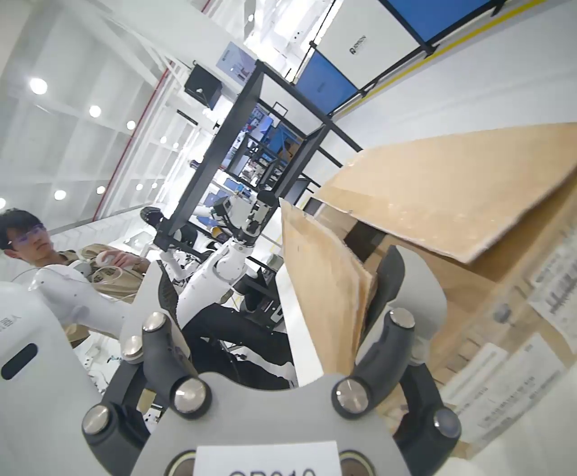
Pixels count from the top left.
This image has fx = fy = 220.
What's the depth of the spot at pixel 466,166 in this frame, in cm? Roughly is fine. 15 centimeters
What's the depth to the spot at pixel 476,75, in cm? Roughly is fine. 133 centimeters
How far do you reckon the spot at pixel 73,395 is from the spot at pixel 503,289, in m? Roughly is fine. 0.60 meters
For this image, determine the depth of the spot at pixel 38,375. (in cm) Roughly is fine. 33 centimeters
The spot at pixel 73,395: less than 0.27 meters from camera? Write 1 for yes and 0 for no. 0
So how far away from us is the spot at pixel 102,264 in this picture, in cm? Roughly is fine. 91 centimeters
